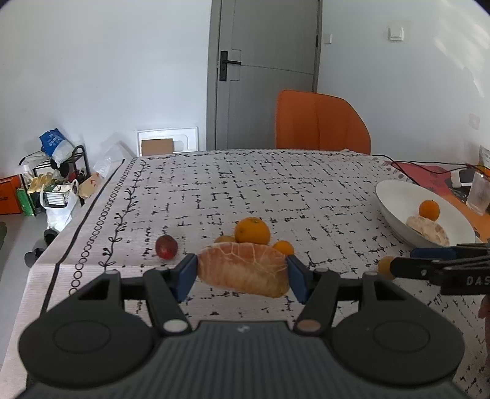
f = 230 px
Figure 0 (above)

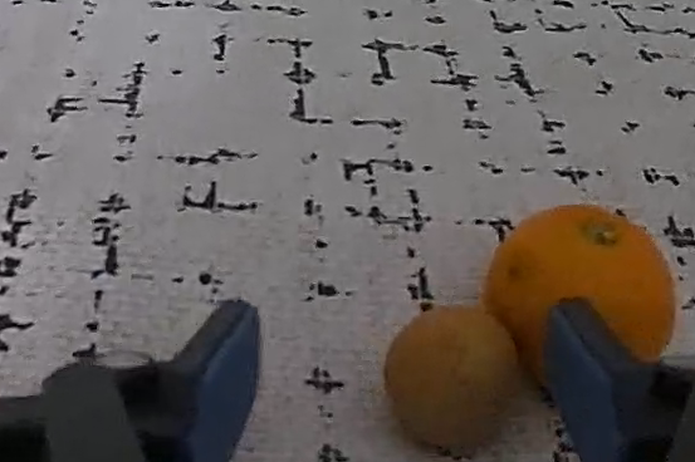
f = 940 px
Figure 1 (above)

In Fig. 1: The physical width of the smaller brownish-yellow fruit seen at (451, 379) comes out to 2.5 centimeters.
